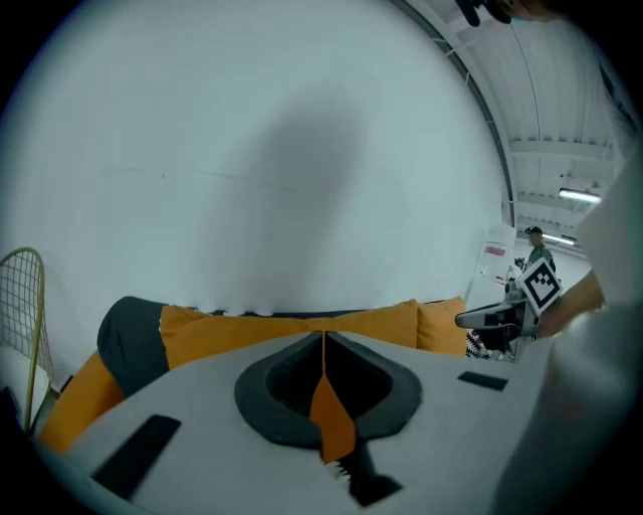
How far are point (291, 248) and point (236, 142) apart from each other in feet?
0.90

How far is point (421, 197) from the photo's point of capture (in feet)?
1.71

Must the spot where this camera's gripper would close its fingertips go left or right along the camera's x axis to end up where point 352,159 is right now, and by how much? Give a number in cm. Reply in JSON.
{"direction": "right", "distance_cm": 7.2}

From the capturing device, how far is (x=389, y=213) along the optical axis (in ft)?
1.53

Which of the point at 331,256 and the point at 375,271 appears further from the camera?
the point at 375,271

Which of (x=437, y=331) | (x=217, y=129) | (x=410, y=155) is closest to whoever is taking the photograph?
(x=217, y=129)

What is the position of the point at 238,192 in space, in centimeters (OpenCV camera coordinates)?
(-17.9, -13.4, 28.5)

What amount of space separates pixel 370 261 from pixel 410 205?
0.27 meters

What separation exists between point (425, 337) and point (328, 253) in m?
0.40

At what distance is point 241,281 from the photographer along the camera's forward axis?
12.77 inches

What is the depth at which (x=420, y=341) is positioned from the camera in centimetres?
38.5

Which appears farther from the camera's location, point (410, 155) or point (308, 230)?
point (410, 155)

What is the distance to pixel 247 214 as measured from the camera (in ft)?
1.00

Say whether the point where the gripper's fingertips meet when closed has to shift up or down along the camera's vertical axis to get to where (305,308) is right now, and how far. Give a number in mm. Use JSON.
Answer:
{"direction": "down", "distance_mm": 93}

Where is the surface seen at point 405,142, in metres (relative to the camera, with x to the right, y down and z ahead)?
(0.299, -0.412, 0.437)

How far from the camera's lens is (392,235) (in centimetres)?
49.1

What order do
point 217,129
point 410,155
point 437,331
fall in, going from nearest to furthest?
point 217,129 < point 437,331 < point 410,155

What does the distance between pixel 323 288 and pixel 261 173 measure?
0.33m

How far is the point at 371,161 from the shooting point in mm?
397

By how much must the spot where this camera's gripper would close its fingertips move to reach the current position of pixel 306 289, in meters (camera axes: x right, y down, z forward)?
(-0.050, 0.036, 0.288)

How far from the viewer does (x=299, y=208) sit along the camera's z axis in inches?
13.70

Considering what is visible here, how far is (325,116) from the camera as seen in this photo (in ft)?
1.03

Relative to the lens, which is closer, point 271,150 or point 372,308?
point 271,150

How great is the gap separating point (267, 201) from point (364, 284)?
14.61 inches

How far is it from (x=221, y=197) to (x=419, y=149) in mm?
696

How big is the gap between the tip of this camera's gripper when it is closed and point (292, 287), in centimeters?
28.5

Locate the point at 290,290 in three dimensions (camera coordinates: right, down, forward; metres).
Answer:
(-0.082, 0.088, 0.380)
